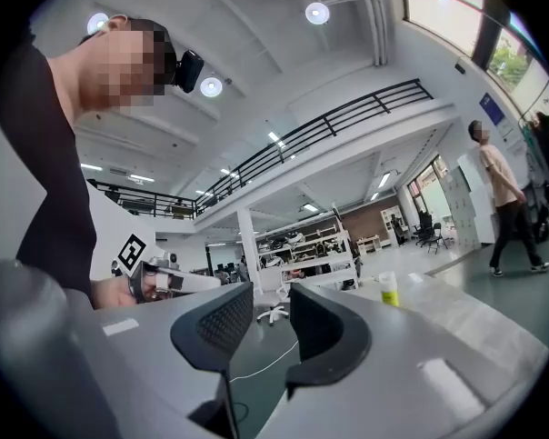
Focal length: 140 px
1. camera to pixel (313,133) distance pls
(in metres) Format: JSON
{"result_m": 2.82}
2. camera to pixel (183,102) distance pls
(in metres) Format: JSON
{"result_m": 3.17}
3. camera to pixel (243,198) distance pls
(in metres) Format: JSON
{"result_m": 3.39}
